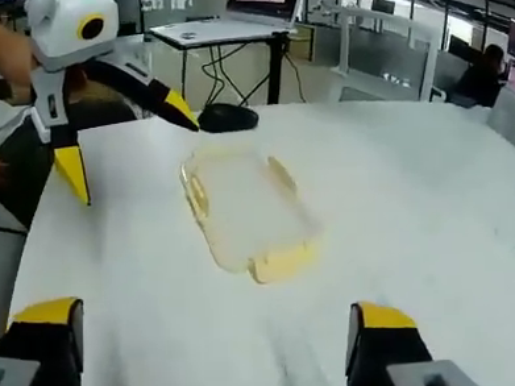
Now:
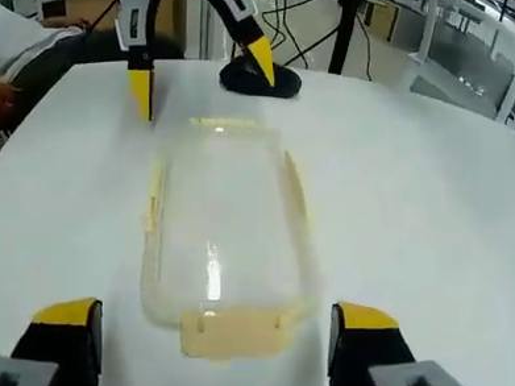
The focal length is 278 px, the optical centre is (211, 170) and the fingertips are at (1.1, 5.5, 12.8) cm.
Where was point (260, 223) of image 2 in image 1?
[266, 202]
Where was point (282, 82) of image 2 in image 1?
[241, 118]
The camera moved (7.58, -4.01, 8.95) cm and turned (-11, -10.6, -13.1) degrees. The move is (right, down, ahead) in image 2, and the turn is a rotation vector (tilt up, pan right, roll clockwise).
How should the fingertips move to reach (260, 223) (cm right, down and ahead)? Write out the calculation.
Same point in image 1: (266, 202)
Lens distortion: small
With the camera's turn undone = (266, 202) rotated by (11, 10.6, 13.1) degrees = (318, 167)
Shift in x = 318 - 260 = 58 px
Pixels from centre = 318 - 211 = 107 px
Depth = (focal length * move right - pixels from centre * move ahead) / shift = (278 * 7.58 - 107 * 8.95) / 58 = (2107.24 - 957.65) / 58 = 1149.59 / 58 = 19.8 cm
Right of the camera = (x - centre x) * depth / focal length = (260 - 211) * 19.8 / 278 = 3.5 cm
Down from the camera = (y - centre y) * depth / focal length = (223 - 170) * 19.8 / 278 = 3.8 cm
Offset = (right, down, depth) - fingertips = (3.5, 3.8, 19.8) - (1.1, 5.5, 12.8) = (2.4, -1.7, 7.0) cm
Would the fingertips close on that exact spot? no
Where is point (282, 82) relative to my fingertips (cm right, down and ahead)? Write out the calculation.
Same point in image 1: (241, 118)
Lens distortion: too large to triangulate
Depth: about 32.0 cm
Right of the camera: about 8.7 cm
Down from the camera: about -10.8 cm
Offset = (right, down, depth) - fingertips = (8.7, -10.8, 32.0) - (1.1, 5.5, 12.8) = (7.6, -16.3, 19.2) cm
Would the fingertips close on that exact spot? no
